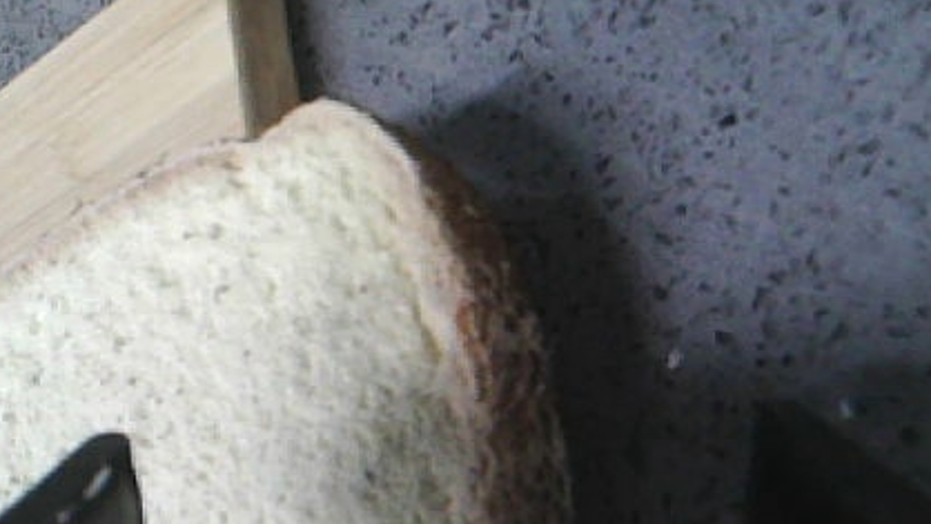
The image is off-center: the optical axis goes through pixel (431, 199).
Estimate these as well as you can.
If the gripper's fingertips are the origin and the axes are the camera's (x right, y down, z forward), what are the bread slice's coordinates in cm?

-2.3, -1.6, 4.1

